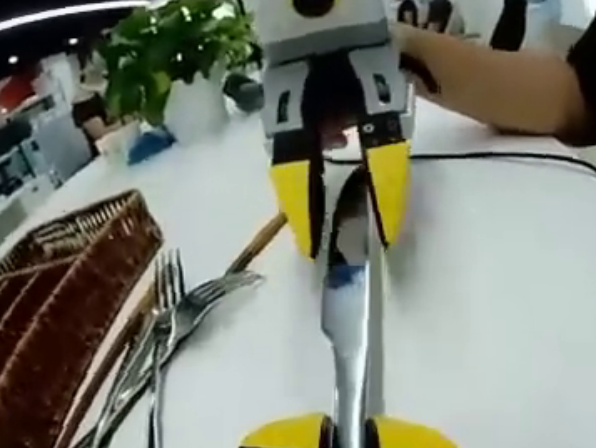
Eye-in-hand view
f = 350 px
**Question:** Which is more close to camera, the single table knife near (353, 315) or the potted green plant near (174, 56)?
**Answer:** single table knife

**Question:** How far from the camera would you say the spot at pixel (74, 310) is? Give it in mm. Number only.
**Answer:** 202

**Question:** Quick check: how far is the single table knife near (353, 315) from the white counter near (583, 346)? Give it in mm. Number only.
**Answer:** 102

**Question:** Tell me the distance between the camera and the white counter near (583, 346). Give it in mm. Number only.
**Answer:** 105

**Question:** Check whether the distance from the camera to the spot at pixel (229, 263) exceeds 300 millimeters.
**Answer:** no

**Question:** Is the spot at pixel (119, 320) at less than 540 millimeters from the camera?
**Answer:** yes

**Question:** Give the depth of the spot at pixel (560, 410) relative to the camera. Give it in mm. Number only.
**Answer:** 89

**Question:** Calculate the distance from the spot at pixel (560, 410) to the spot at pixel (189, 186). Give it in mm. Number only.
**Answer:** 428

